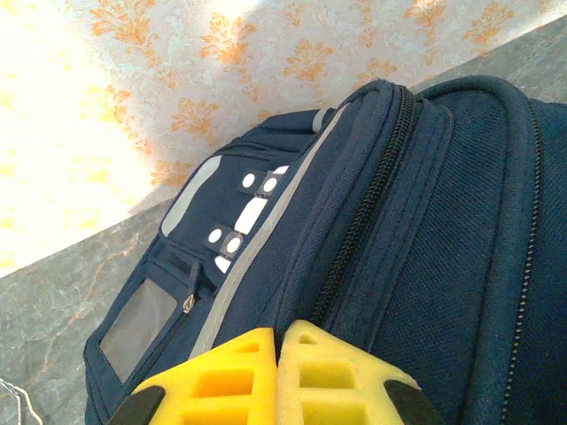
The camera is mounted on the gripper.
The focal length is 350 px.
Input: Estimate how far from the lens pixel (255, 110) is. Use a full sentence.
Output: The picture puts pixel (255, 110) at a depth of 41.5 cm.
Input: Estimate, in the real 3D scene, the distance from pixel (367, 205) to pixel (417, 345). Use a full sentence.
Output: The actual distance between pixel (367, 205) and pixel (417, 345) is close to 4.4 cm.
Input: Could you tell me how far apart pixel (462, 247) and pixel (351, 29) really are? Use a full sentence.
Output: As the crow flies, pixel (462, 247) to pixel (351, 29) is 33.1 cm.
Input: Pixel (367, 205) is how far from the camera? Use a full sentence.
Output: The camera is separated from pixel (367, 205) by 11.1 cm.
Input: Pixel (351, 29) — depth? Use a full sentence.
Output: Pixel (351, 29) appears at a camera distance of 36.7 cm.
Input: So how far is pixel (543, 176) from pixel (255, 110)? Use a full sentence.
Output: The vector from pixel (543, 176) to pixel (255, 110) has a length of 34.2 cm.
Input: What depth would a depth sensor at the camera report for pixel (417, 345)? Use a full sentence.
Output: Pixel (417, 345) has a depth from the camera of 10.0 cm.
